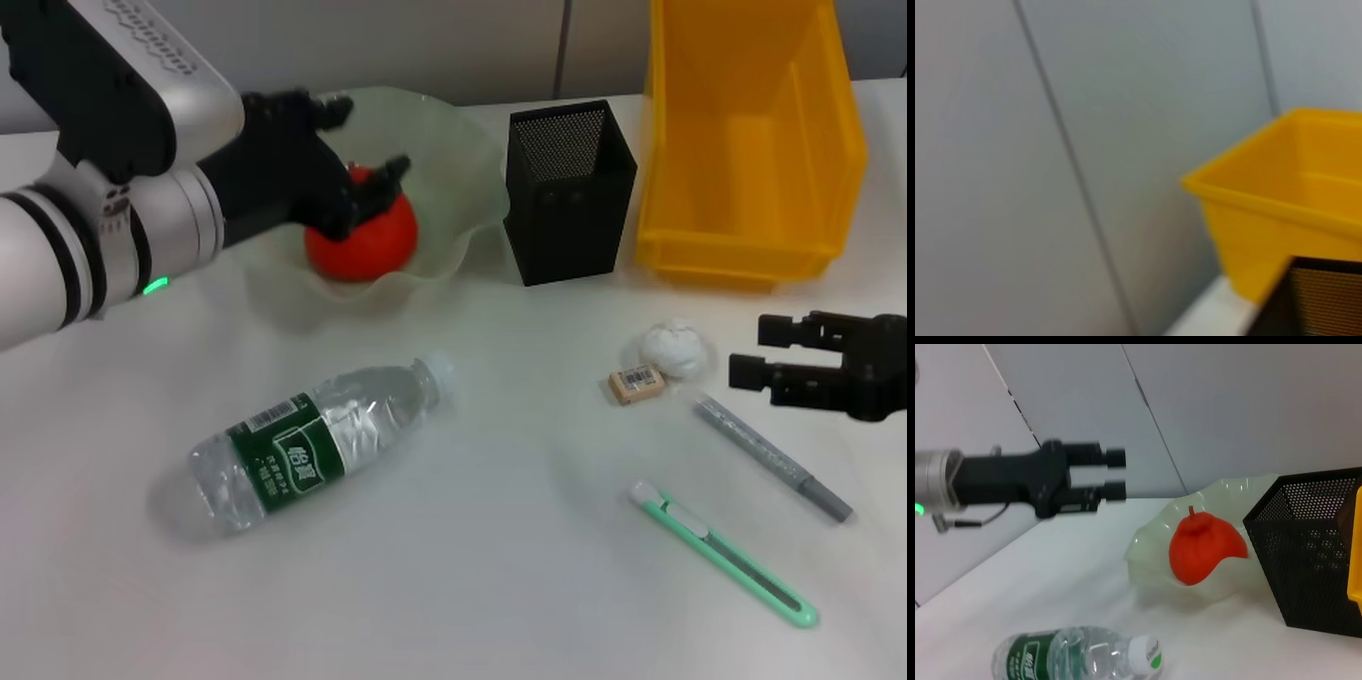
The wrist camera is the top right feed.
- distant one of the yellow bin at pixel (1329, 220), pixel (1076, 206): pixel (1076, 206)
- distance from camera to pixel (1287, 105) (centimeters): 80.1
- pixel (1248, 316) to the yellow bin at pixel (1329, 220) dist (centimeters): 15.3
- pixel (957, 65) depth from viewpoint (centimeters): 38.2
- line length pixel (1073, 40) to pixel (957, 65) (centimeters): 11.2
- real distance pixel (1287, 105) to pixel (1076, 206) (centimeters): 42.5
